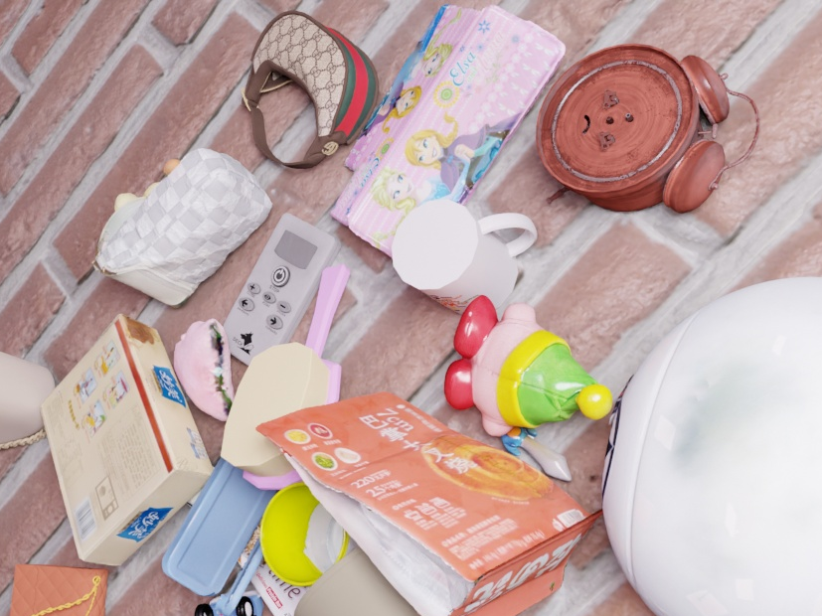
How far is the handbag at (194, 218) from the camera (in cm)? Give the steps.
Endpoints: (238, 161), (119, 282)
True span: about 17.3 cm
Span in pixels = sqrt((238 - 119)^2 + (282 - 161)^2) = 170 px
Focal length: about 910 px
Depth = focal length * true span / span in pixels = 910 * 17.3 / 170 = 92.6 cm
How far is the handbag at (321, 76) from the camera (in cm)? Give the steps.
Endpoints: (302, 11), (302, 168)
True span: about 15.7 cm
Span in pixels = 168 - 11 = 157 px
Depth = focal length * true span / span in pixels = 910 * 15.7 / 157 = 91.0 cm
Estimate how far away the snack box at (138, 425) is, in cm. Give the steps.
Endpoints: (121, 315), (108, 565)
True span: about 25.6 cm
Span in pixels = sqrt((121 - 108)^2 + (565 - 315)^2) = 250 px
Depth = focal length * true span / span in pixels = 910 * 25.6 / 250 = 93.2 cm
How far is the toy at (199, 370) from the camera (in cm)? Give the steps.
Endpoints: (209, 319), (219, 421)
True span: about 10.2 cm
Span in pixels = sqrt((219 - 209)^2 + (421 - 319)^2) = 102 px
Depth = focal length * true span / span in pixels = 910 * 10.2 / 102 = 91.0 cm
